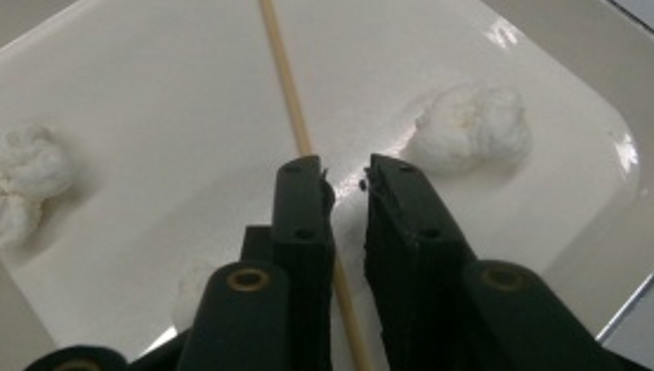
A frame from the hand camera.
Find the depth of point (400, 116). Measure in m.

0.126 meters

Which is the more distant of point (348, 31) and point (652, 348)?

point (348, 31)

Which is at less depth: point (445, 289) or point (133, 74)?

point (445, 289)

What distance is point (626, 36) from the camera at, in m?

0.122 meters

How far off is point (319, 145) from whoever took this picture, in m?

0.122 meters

In three-dimensional space, how far apart are point (400, 116) and point (652, 348), in m?

0.073 meters

distance from point (319, 145) to point (348, 31), in m?

0.034 meters

